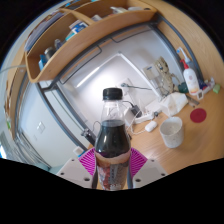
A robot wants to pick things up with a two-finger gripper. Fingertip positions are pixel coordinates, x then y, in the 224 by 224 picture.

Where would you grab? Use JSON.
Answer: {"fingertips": [[160, 136], [184, 126]]}

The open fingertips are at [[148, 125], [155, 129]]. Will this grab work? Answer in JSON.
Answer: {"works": true}

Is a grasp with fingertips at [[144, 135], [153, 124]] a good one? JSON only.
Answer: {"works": false, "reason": "finger_hits_object"}

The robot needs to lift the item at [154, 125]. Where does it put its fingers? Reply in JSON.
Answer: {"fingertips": [[143, 129], [160, 124]]}

